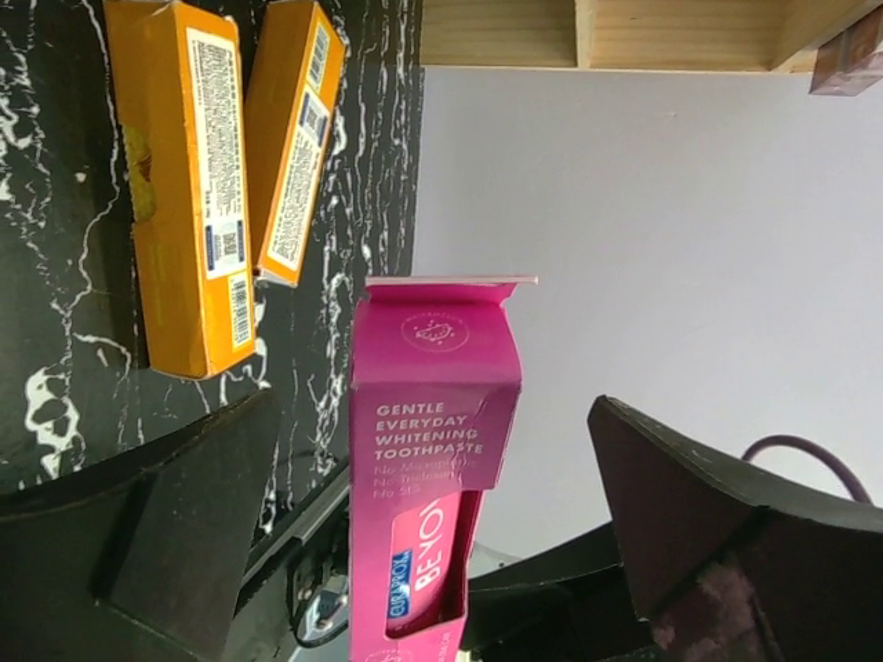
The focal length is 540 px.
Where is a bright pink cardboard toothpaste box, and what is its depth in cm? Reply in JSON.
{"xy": [436, 366], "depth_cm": 11.1}
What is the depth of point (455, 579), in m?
0.172
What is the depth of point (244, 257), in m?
0.314
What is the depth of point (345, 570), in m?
0.625
